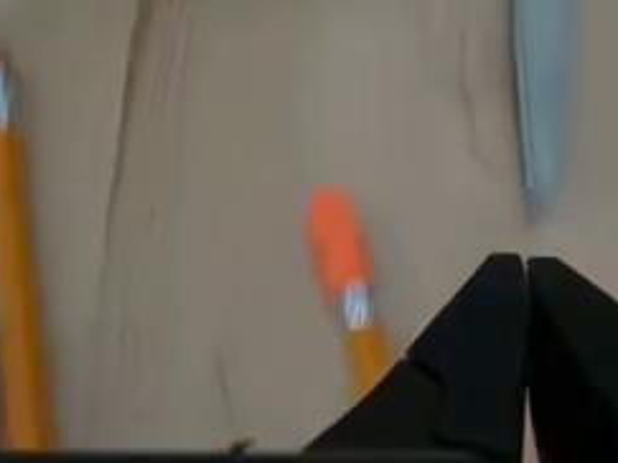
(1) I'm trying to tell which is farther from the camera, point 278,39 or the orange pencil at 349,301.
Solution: point 278,39
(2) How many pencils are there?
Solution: There are two pencils.
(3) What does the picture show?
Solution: It shows pencils and a grey blade-shaped object on a pale, wood-like surface, with a black gripper at the bottom right.
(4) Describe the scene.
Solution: A blurry close-up shows a pale, wood-like surface with two yellow-orange pencils, one in the middle with an orange eraser cap and one along the left edge. A grey, blade-shaped object lies at the top right. Black gripper fingers reach in from the bottom right.
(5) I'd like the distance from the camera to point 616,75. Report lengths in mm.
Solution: 193
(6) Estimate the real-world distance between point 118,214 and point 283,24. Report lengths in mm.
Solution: 60
